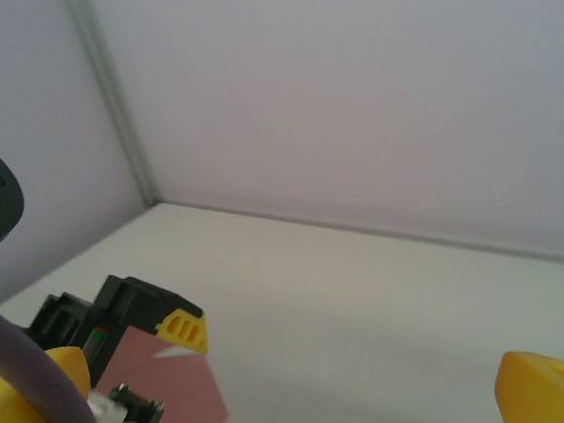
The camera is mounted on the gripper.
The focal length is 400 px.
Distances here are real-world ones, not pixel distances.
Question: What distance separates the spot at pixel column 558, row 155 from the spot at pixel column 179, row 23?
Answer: ~60.8 centimeters

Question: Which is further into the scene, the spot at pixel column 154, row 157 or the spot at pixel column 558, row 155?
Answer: The spot at pixel column 154, row 157 is further.

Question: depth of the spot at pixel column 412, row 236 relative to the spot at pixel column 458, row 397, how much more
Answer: by 25.7 centimeters

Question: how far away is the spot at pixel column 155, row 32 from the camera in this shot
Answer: Roughly 72.5 centimeters from the viewpoint.

